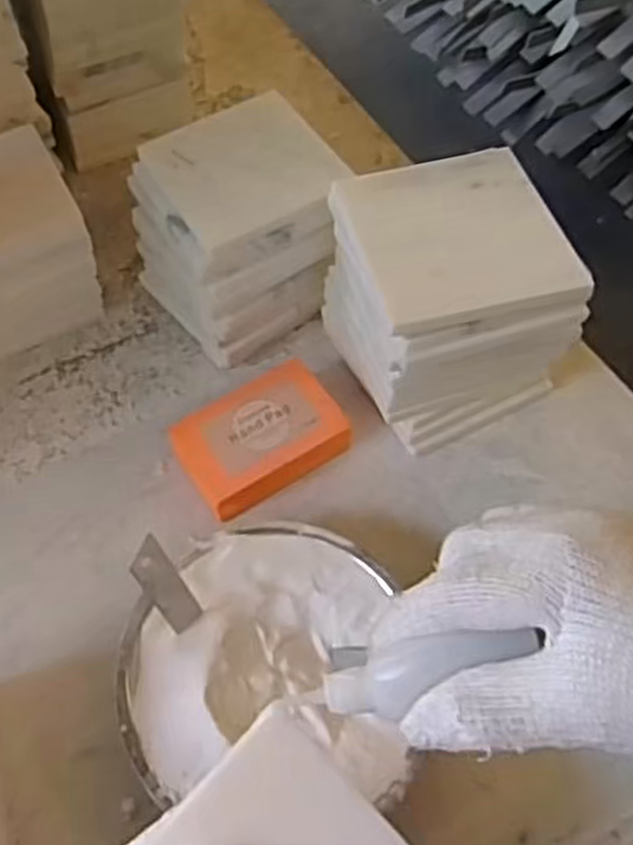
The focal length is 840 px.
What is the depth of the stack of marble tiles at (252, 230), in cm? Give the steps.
Edge pixels: (238, 104), (238, 364)
Real size ≈ 16.9 cm
Size in pixels = 364 − 104 = 260 px
Depth = focal length × real size / size in pixels = 840 × 16.9 / 260 = 54.6 cm
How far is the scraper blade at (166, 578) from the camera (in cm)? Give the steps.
Edge pixels: (139, 547), (192, 625)
Real size ≈ 4.5 cm
Size in pixels = √((192 − 139)² + (625 − 547)²) = 94 px
Depth = focal length × real size / size in pixels = 840 × 4.5 / 94 = 40.2 cm
